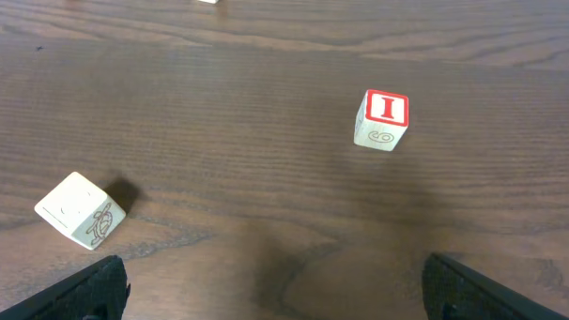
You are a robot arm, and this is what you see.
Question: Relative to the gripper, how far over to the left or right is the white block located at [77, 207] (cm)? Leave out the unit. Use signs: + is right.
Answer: -10.8

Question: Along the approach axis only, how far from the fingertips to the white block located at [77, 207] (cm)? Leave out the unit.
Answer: 7.2

